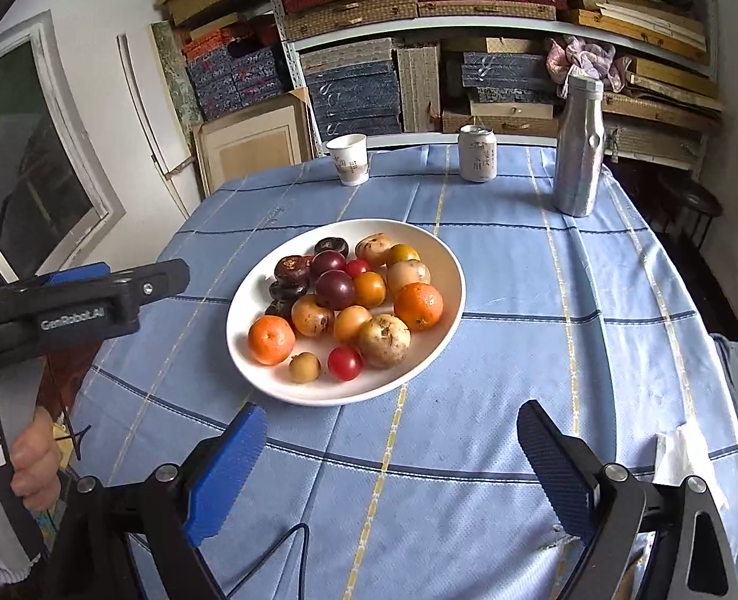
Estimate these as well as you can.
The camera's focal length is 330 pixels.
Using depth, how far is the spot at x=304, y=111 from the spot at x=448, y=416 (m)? Somewhere around 1.363m.
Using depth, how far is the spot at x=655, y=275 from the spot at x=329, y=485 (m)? Somewhere around 0.432m.
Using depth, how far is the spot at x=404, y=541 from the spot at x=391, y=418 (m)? Somewhere around 0.107m.
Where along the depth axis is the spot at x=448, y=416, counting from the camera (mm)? It's roughly 258mm from the lens.
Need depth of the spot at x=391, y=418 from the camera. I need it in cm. Roughly 26.8cm from the viewpoint.
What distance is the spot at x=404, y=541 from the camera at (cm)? Depth: 19.4cm.
